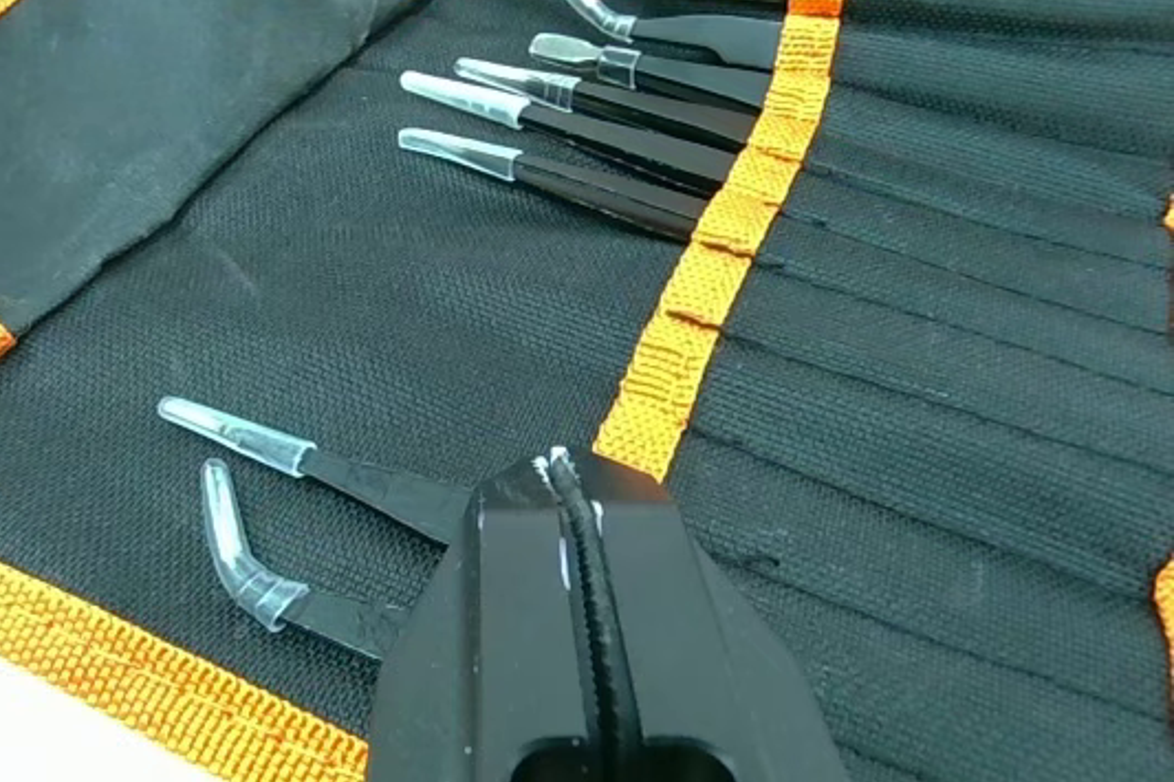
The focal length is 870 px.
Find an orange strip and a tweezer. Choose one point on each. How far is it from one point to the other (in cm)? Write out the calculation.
Orange strip: at (648, 419), depth ≈ 11.5 cm
Tweezer: at (657, 210), depth ≈ 14.0 cm
Difference in the image plane ≈ 3.5 cm
Depth difference = 14.0 − 11.5 = 2.5 cm
Straight-line distance = √(difference in the image plane² + depth difference²) = √(3.5² + 2.5²) = 4.3 cm
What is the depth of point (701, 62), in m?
0.173
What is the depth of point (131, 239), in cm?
14.0
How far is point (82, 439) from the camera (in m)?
0.116
